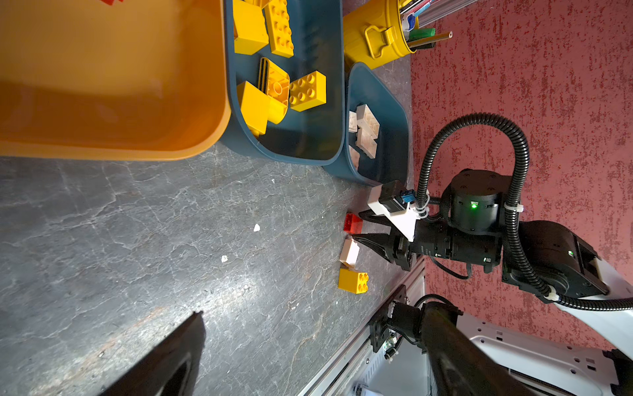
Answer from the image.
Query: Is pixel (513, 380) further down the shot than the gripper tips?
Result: Yes.
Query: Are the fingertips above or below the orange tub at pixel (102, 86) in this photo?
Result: Below.
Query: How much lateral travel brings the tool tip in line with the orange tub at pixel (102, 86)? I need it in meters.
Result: Left 0.153 meters.
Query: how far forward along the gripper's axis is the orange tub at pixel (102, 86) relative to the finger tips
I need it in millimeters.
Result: 120 millimeters.
